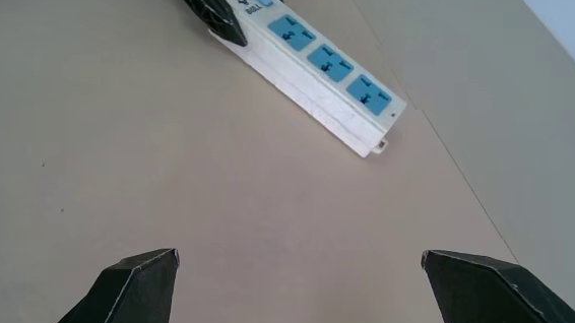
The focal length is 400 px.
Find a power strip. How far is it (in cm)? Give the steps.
Location: (288, 51)
Edges: (228, 3), (387, 132)
Apparent span = sqrt((387 - 228)^2 + (132 - 3)^2) = 205 px
Actual span ≈ 16.4 cm
Distance = focal length * actual span / apparent span = 400 * 16.4 / 205 = 32.0 cm
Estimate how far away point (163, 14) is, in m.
0.340
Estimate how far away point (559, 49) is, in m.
0.582
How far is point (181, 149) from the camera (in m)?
0.282
